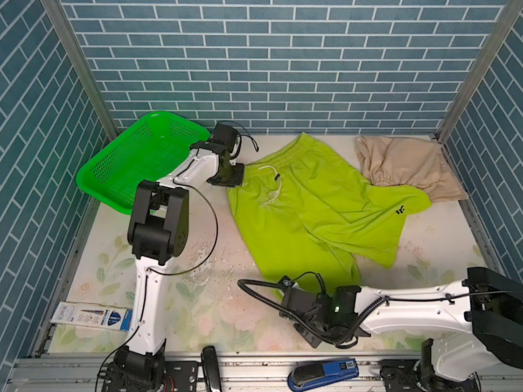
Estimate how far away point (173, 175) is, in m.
0.67
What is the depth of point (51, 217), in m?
0.92
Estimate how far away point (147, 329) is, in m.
0.64
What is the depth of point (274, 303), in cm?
62.5
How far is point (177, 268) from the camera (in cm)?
92.7
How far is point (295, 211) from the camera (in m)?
1.02
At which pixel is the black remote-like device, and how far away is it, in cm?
(208, 358), 74.6 cm
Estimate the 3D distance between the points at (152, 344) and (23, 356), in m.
0.40
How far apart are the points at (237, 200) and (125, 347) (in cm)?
48.1
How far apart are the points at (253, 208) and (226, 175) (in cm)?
15.5
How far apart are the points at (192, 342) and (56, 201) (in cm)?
52.5
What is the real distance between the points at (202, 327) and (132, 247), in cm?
33.3
